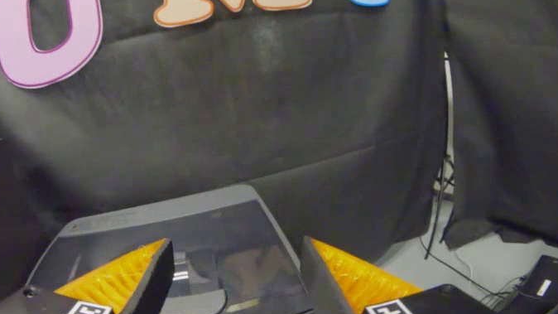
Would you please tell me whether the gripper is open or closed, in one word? Open
From where this photo was taken, how far away is the spot at [144, 20]? Maybe 382 millimeters.
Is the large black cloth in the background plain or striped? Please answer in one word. Plain
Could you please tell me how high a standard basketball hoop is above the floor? 10 feet (about 3.05 metres)
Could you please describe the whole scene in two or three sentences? A grey appliance with a dark, glossy lid stands in front of a hanging black cloth, with colourful letter-shaped cutouts along the top of the view. Two gripper fingers with orange inner surfaces reach in from the bottom. On the right, a gap in the cloth shows a pale area behind it, with some dark cables nearby.
